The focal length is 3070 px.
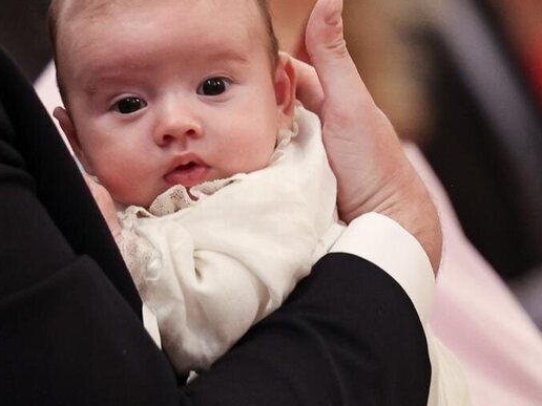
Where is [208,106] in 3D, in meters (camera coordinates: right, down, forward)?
(-0.06, -0.10, 3.16)

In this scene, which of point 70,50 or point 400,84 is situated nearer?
point 70,50

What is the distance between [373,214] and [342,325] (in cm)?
39

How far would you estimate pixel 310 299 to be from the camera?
2764 millimetres

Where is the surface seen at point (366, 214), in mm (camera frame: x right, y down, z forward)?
(95, 12, 3090)

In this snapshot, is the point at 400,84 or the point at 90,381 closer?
the point at 90,381

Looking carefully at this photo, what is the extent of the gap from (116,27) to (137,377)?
81cm

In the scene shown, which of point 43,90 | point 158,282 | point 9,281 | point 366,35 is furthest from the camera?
point 366,35

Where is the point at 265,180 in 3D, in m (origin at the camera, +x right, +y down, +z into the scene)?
(-0.01, -0.02, 3.06)

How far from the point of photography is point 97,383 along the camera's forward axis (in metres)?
2.34

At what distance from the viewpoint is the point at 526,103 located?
5778 mm

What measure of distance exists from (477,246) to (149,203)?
250 cm

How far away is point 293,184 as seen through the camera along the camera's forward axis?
121 inches

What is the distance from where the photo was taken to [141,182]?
3.17 m

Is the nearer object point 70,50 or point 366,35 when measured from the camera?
point 70,50

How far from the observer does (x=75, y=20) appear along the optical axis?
3.21 metres

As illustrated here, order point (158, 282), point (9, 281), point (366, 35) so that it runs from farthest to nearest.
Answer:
point (366, 35)
point (158, 282)
point (9, 281)

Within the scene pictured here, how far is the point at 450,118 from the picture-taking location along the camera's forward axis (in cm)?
558

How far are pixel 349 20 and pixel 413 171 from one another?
194 cm

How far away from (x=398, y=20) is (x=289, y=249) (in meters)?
2.60

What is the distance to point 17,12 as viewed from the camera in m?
5.22

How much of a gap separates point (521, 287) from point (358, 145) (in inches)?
104

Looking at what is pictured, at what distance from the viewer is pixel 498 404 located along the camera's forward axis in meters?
4.33
